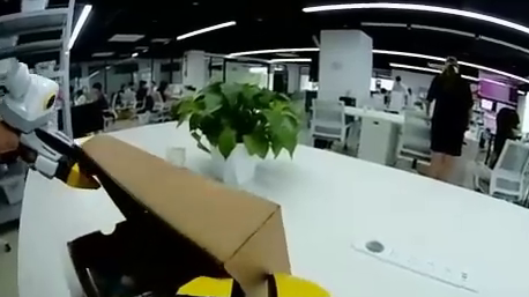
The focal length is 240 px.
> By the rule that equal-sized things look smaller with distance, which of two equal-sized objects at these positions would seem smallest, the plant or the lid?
the plant
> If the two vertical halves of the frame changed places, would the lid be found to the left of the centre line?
no
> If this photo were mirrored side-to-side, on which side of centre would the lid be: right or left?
right
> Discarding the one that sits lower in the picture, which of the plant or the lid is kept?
the plant
